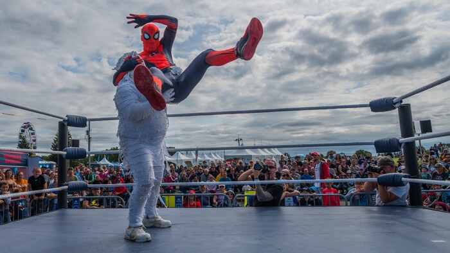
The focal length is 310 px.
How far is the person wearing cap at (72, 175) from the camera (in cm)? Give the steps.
Edges: (71, 167), (71, 181)
True span ≈ 30.9 cm
Span in pixels = 181 - 167 = 14 px
Distance = focal length * true span / span in pixels = 310 * 30.9 / 14 = 684.2 cm
